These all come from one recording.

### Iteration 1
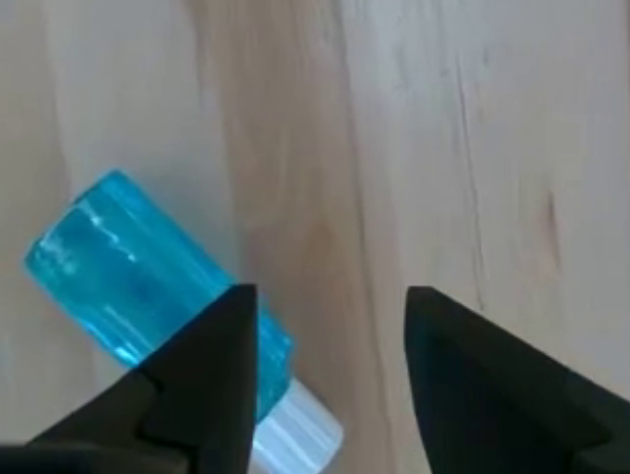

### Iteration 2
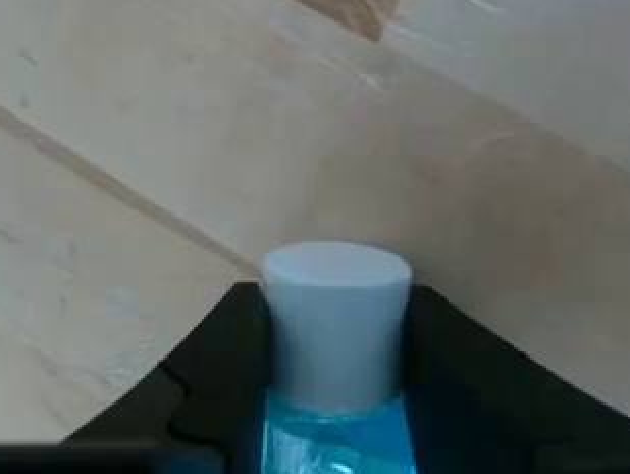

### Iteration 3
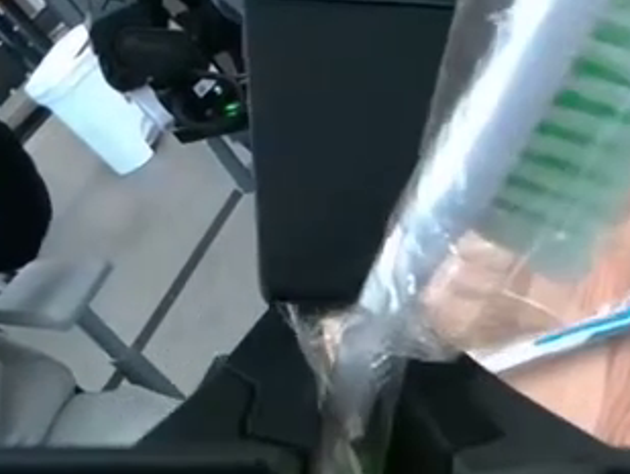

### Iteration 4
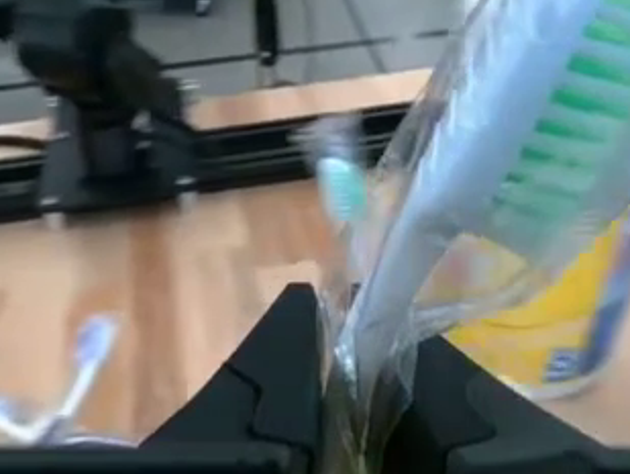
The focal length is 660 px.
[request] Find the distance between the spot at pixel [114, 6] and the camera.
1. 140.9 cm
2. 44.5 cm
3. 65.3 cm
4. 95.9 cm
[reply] 2
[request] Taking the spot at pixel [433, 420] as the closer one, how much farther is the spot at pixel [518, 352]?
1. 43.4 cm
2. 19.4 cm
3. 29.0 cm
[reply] 3
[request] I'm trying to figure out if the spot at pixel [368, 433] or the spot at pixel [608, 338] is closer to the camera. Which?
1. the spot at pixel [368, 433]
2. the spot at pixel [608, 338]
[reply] 1
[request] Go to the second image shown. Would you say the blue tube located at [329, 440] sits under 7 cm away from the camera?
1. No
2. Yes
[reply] 1
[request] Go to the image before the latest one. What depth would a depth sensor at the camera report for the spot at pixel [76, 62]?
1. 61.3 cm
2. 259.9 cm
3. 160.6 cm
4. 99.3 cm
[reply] 2
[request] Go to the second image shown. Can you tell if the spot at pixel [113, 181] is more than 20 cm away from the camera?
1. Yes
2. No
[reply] 2
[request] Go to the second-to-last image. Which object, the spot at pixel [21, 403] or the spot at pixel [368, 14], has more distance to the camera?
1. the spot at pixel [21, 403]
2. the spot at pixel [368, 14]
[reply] 1
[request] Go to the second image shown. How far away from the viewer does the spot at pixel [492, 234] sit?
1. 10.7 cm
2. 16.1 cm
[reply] 1
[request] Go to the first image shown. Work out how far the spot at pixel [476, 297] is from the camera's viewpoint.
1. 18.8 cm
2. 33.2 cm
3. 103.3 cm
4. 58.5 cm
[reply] 1
